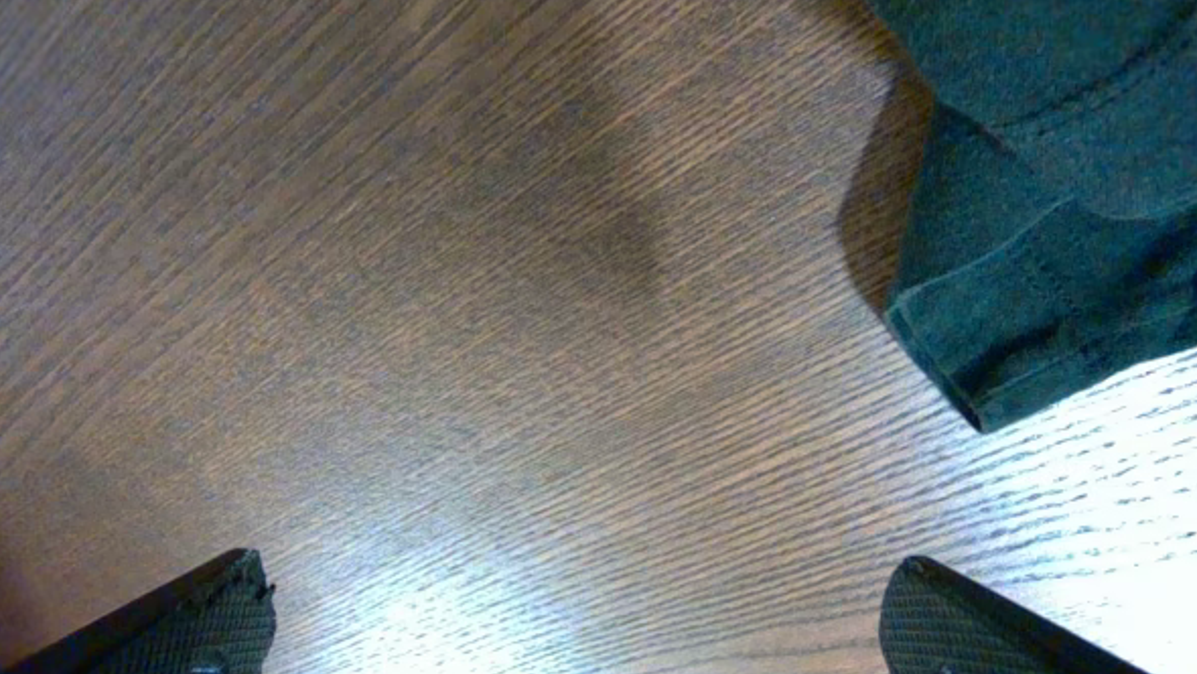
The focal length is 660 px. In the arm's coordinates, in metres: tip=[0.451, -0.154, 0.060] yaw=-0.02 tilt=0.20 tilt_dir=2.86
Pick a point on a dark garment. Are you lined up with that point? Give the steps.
Dark garment: pixel (1062, 283)
Where the gripper would land: (630, 393)
Error right in the picture ≈ 0.081 m
Error up in the picture ≈ 0.034 m
Picture right, in the arm's axes = (cos(yaw), sin(yaw)) = (cos(-0.02), sin(-0.02)) = (1.000, -0.020)
Picture up, in the arm's axes = (-sin(yaw), cos(yaw)) = (0.020, 1.000)
Move = error right × picture right + error up × picture up = 0.081 × (1.000, -0.020) + 0.034 × (0.020, 1.000) = (0.082, 0.032) m
Goal = tip + move = (0.451, -0.154) + (0.082, 0.032) = (0.533, -0.122) m
Distance to move = √(0.082² + 0.032²) = 0.088 m
Lined up (within 0.02 m)? 0.088 ≥ 0.02, so no
